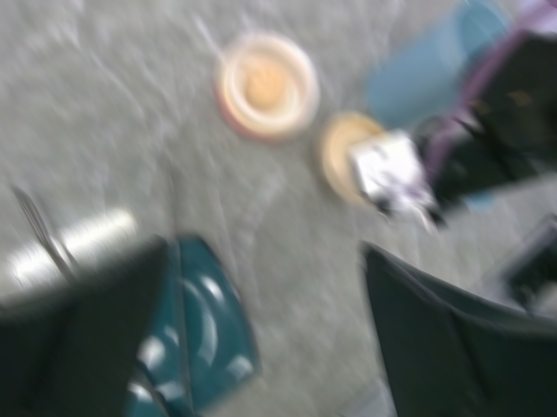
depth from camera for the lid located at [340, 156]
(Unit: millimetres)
424 millimetres

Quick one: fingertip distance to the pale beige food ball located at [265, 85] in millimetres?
288 millimetres

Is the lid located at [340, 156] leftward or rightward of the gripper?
Right

